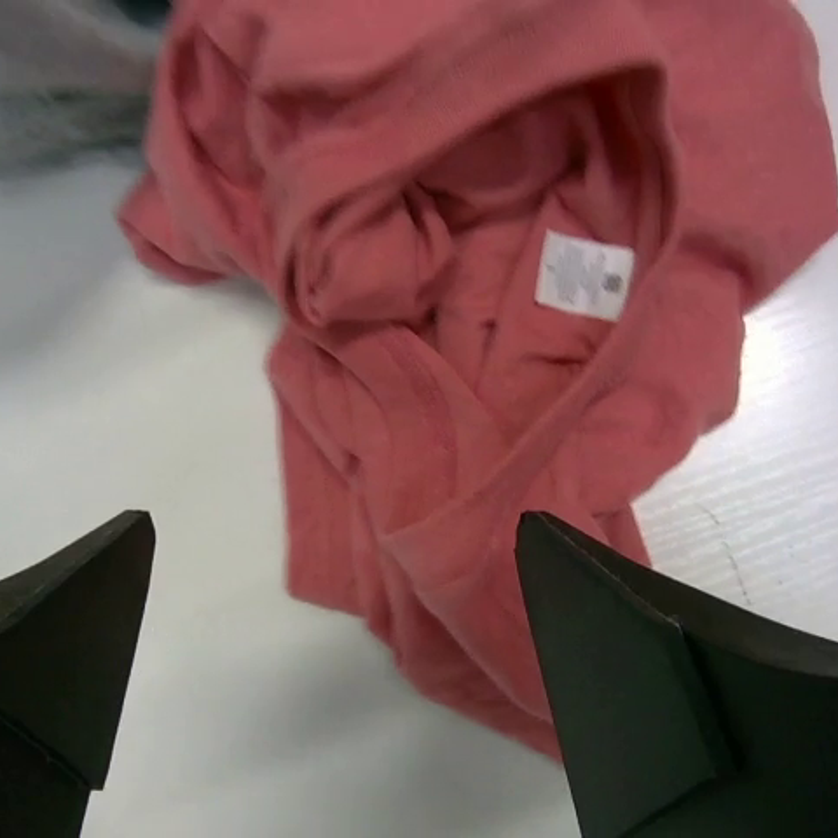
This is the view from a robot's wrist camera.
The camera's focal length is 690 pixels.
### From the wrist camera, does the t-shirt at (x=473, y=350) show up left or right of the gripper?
right

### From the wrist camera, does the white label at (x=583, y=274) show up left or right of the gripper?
right

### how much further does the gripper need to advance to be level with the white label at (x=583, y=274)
11.1 centimetres

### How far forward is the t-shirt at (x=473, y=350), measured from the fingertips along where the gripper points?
9.4 centimetres

